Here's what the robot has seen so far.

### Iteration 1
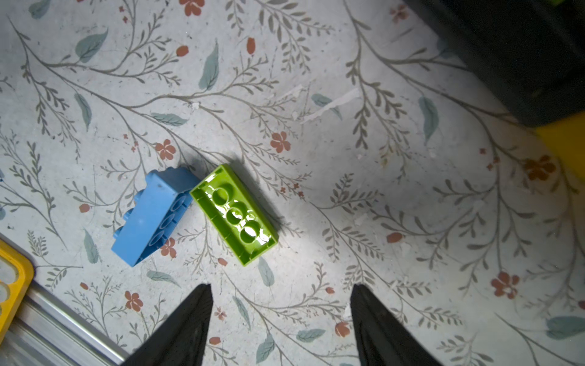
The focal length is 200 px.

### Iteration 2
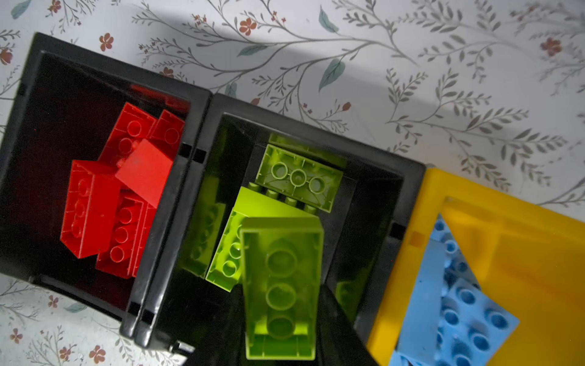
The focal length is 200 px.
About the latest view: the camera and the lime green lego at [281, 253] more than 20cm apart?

Nope


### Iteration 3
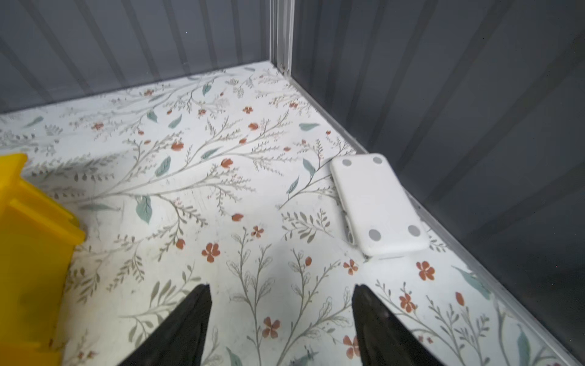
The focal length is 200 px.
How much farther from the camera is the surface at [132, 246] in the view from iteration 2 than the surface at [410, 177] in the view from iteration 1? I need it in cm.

2.9

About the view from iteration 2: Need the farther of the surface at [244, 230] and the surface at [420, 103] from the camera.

surface at [420, 103]

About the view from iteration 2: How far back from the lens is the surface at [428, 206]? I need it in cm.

10.2

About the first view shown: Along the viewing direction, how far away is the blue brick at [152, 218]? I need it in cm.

13.2

